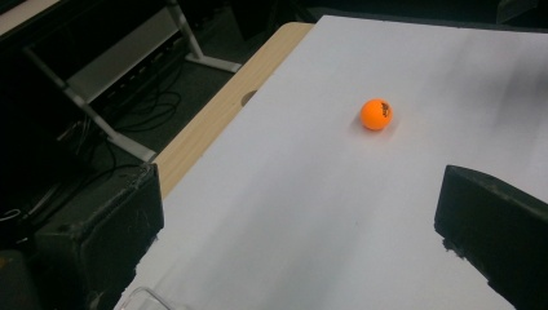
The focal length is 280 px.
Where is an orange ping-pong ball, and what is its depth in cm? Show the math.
Position in the image: (375, 114)
Opposite edges: (364, 125), (387, 102)
Size in the image = √((387 − 364)² + (125 − 102)²) = 33 px
Real size ≈ 4.0 cm
Depth = focal length × real size / size in the image = 280 × 4.0 / 33 = 33.9 cm
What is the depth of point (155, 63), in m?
2.012
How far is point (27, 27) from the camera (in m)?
0.749
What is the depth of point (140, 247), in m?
0.073
